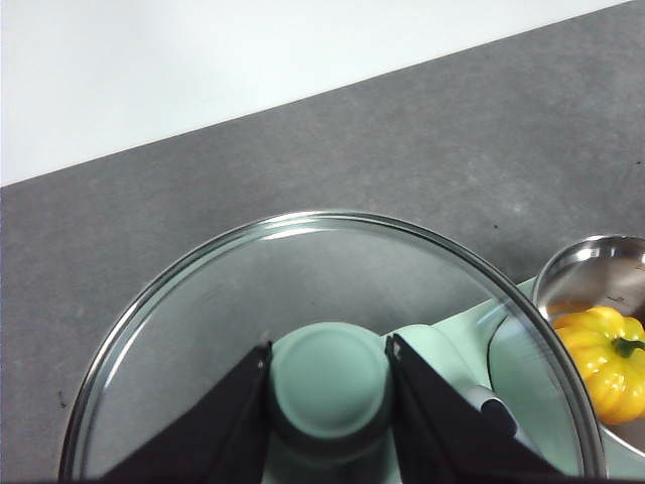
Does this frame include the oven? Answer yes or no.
no

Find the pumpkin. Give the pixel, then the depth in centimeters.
(x=607, y=359), 31 cm

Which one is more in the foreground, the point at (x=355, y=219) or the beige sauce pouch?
beige sauce pouch not visible

